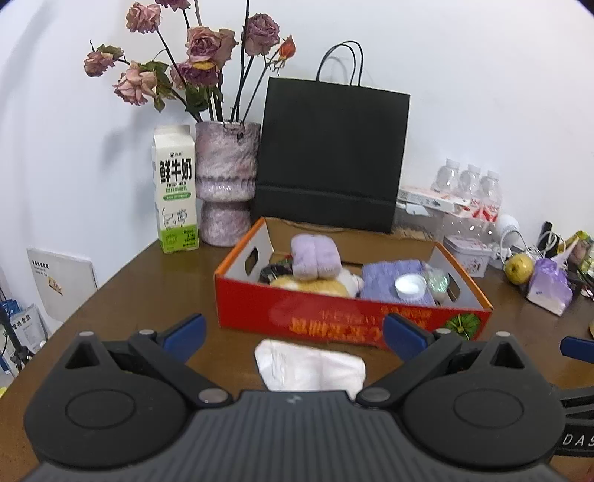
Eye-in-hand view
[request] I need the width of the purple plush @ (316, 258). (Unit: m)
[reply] 0.051 meters
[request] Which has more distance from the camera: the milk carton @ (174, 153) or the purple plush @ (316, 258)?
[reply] The milk carton
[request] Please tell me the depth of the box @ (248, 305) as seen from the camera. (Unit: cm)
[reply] 29.4 centimeters
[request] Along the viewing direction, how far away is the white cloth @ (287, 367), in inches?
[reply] 10.0 inches
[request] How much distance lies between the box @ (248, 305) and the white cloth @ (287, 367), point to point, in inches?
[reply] 3.2 inches
